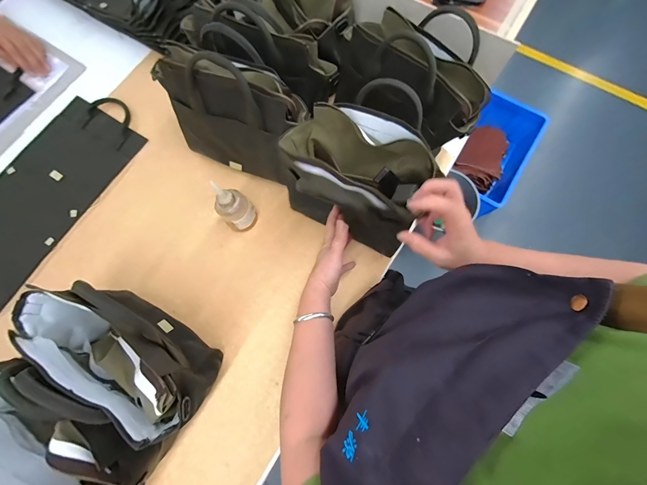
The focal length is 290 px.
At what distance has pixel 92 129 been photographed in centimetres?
66.2

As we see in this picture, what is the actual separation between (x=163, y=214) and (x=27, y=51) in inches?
21.40

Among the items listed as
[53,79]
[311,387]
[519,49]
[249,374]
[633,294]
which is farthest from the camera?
[519,49]

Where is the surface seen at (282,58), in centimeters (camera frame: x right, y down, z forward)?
(-7.3, -32.8, 51.1)

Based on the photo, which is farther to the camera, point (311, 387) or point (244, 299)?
point (244, 299)

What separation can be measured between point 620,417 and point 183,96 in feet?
2.10

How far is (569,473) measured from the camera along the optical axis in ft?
0.47

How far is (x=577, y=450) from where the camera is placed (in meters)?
0.15

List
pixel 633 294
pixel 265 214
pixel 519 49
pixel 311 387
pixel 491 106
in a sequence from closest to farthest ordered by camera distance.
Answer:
pixel 633 294 → pixel 311 387 → pixel 265 214 → pixel 491 106 → pixel 519 49

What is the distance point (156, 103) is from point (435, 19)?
24.35 inches

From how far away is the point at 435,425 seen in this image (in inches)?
7.53

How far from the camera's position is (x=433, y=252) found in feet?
1.15

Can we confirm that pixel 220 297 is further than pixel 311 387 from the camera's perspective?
Yes

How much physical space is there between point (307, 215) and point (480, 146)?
117.9cm

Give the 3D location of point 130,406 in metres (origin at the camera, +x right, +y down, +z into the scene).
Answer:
(-0.266, 0.227, 0.395)

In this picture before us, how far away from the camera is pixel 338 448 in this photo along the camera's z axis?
9.65 inches

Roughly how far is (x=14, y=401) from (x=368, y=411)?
1.271 feet

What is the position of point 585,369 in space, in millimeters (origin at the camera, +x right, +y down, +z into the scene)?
(156, 76, 171)

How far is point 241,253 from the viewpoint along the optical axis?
0.60 meters

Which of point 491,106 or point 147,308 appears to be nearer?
point 147,308

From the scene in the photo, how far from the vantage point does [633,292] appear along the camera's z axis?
0.582ft

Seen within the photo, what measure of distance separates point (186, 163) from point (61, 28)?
537mm

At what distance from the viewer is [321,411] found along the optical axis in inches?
12.61
